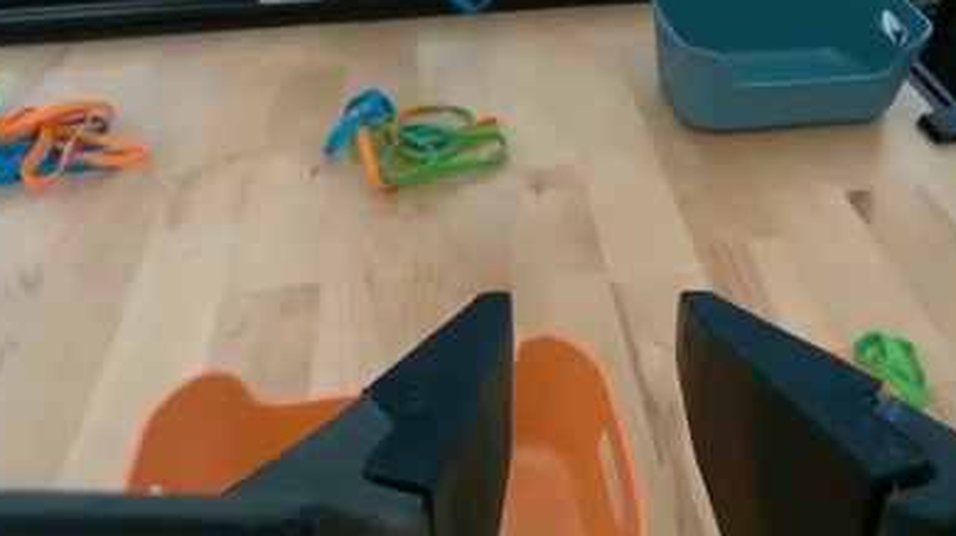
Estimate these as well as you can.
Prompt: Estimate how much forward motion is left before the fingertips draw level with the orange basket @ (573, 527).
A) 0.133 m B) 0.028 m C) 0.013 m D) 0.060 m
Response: A

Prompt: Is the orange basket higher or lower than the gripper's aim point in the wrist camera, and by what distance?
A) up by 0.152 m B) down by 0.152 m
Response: B

